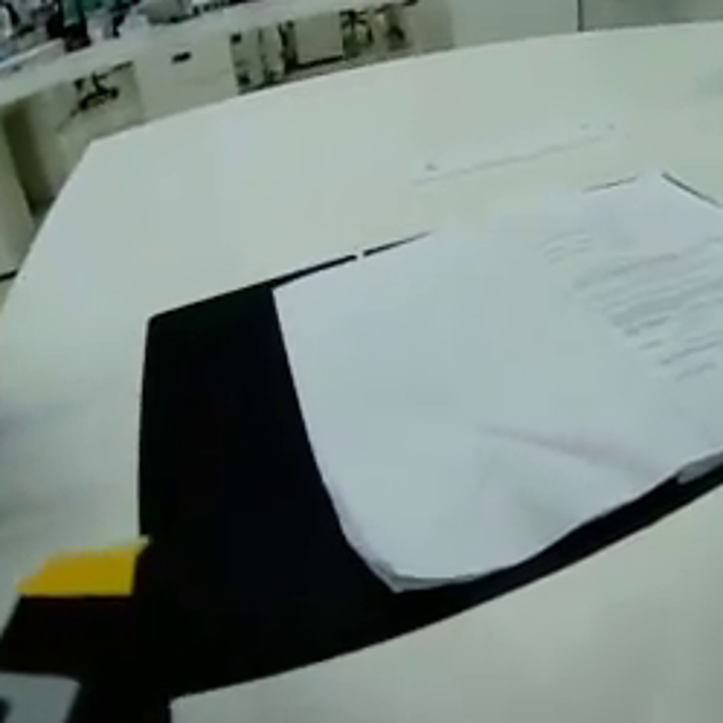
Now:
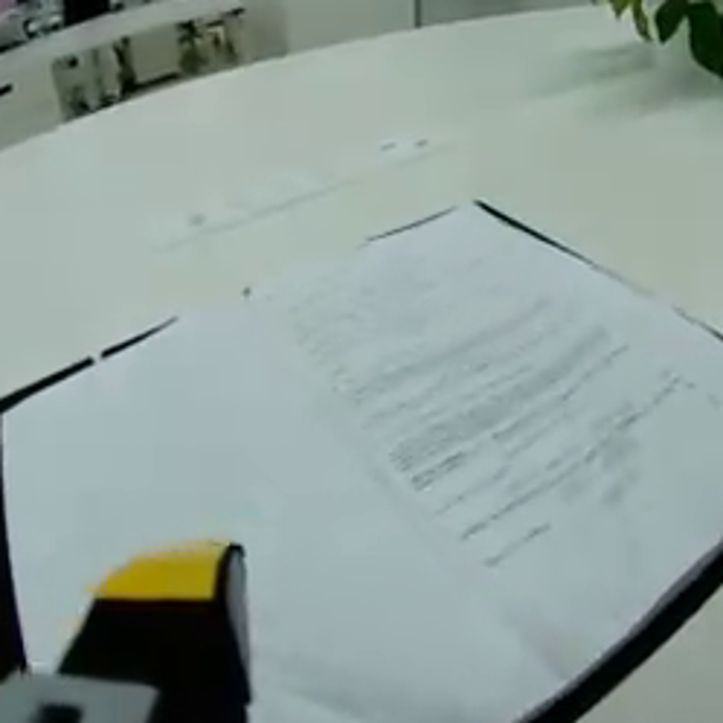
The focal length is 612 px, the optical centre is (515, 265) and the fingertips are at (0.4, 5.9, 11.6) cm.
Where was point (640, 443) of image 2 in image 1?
out of view
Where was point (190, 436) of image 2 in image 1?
[455, 304]
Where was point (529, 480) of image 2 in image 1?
[702, 338]
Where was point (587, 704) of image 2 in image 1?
out of view
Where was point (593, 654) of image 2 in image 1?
out of view
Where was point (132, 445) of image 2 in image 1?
[404, 310]
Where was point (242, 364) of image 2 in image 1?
[493, 261]
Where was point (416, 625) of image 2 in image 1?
[623, 411]
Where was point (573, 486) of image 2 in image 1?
out of view
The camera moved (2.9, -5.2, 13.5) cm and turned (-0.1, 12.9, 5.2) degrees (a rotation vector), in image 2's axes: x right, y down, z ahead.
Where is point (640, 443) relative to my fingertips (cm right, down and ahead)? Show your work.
Match in image 1: out of view, so can't triangulate
Depth: about 25.6 cm
Right of the camera: about 5.5 cm
Down from the camera: about 7.8 cm
Offset = (right, down, depth) - fingertips = (5.5, 7.8, 25.6) - (0.4, 5.9, 11.6) = (5.1, 1.9, 14.0) cm
Between the fingers? no
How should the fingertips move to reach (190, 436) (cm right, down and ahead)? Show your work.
Match in image 1: (455, 304)
Lens distortion: too large to triangulate
Depth: about 26.1 cm
Right of the camera: about -15.9 cm
Down from the camera: about 8.4 cm
Offset = (right, down, depth) - fingertips = (-15.9, 8.4, 26.1) - (0.4, 5.9, 11.6) = (-16.3, 2.5, 14.5) cm
Between the fingers? no
